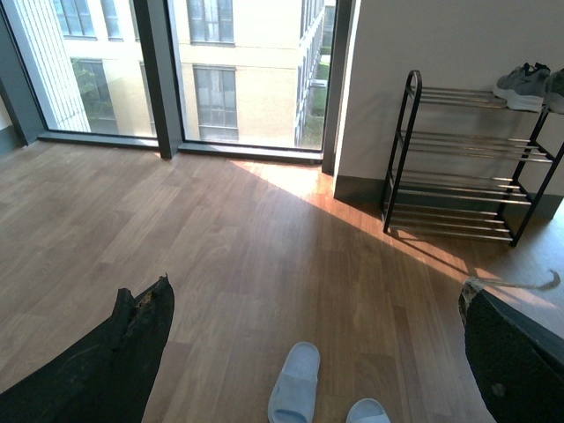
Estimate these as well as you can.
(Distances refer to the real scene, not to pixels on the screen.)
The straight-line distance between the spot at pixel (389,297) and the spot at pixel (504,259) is 42 cm.
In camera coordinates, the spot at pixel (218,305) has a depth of 88 cm.
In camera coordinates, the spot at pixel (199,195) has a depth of 135 cm.
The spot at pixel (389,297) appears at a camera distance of 91 cm.
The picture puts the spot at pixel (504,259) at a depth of 104 cm.
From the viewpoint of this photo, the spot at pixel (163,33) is 143 cm away.
